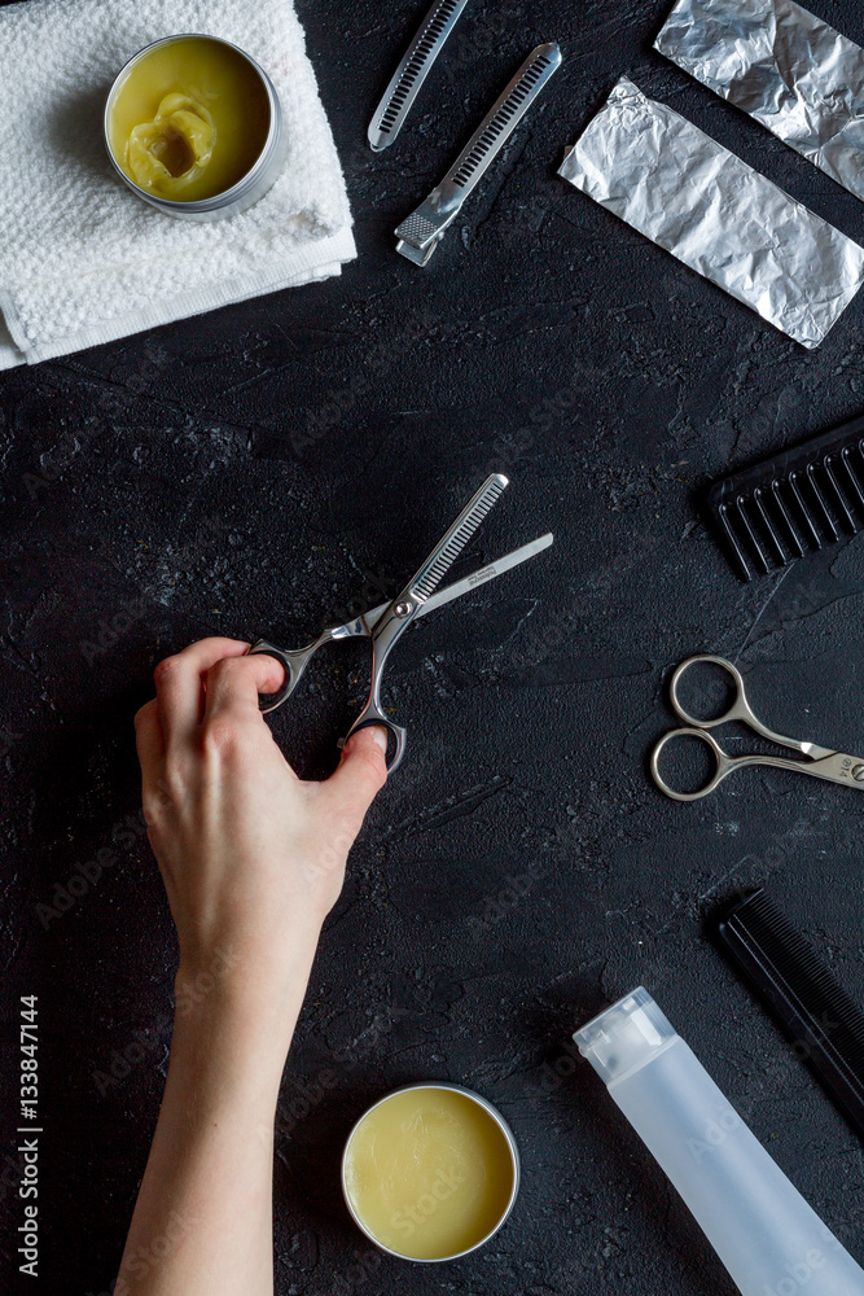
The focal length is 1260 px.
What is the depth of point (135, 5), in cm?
54.7
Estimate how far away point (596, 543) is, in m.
0.571
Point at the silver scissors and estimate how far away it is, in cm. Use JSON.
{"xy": [404, 611], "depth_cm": 54.0}
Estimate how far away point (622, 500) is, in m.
0.572
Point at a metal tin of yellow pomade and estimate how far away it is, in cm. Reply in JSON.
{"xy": [242, 184], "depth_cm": 52.1}
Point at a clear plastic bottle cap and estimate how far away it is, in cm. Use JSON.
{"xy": [625, 1036], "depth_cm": 54.4}
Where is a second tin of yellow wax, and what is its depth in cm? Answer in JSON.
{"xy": [430, 1172], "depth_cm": 53.0}
